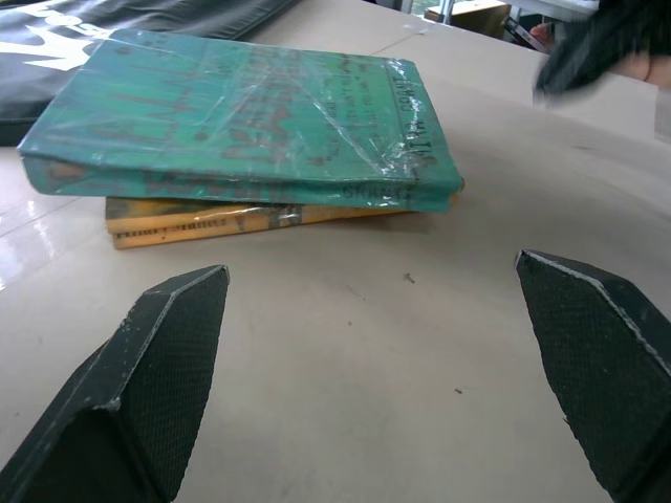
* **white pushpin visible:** False
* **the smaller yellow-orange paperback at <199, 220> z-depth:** 22.7 centimetres
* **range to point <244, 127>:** 24.7 centimetres
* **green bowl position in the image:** No green bowl in view
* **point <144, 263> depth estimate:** 21.5 centimetres
